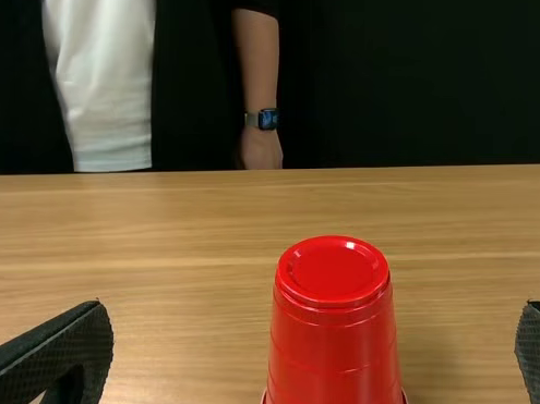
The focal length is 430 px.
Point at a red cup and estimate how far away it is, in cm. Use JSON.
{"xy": [334, 375], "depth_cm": 21.5}
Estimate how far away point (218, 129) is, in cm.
67.1
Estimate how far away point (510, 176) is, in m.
0.598
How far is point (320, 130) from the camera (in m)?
0.849
